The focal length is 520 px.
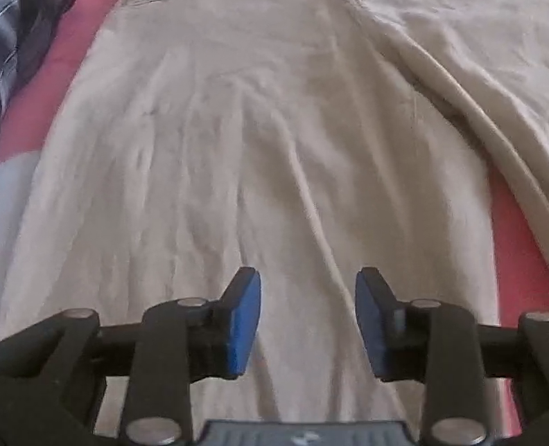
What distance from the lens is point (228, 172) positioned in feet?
1.014

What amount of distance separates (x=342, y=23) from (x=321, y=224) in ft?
0.592

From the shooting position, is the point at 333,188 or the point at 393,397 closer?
the point at 393,397

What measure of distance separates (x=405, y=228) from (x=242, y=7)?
0.269m

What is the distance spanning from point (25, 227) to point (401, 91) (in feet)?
0.810

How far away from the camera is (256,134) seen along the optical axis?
32.2 centimetres

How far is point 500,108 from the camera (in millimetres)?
263

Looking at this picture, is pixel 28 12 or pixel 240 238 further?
pixel 28 12

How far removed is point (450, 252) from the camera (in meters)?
0.236

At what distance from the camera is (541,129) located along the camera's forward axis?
0.252 metres

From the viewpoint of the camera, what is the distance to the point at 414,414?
0.207 meters

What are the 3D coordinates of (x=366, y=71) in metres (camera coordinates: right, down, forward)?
(0.059, -0.097, 0.325)

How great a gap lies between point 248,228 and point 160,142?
3.94 inches

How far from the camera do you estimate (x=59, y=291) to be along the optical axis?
0.283 metres

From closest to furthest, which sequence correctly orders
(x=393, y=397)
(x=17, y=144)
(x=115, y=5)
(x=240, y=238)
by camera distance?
(x=393, y=397) → (x=240, y=238) → (x=17, y=144) → (x=115, y=5)

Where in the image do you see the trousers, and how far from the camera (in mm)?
(269, 120), 327 mm

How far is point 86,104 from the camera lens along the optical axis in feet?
1.219

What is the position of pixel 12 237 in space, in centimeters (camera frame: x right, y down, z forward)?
(-17.6, 1.3, 32.2)
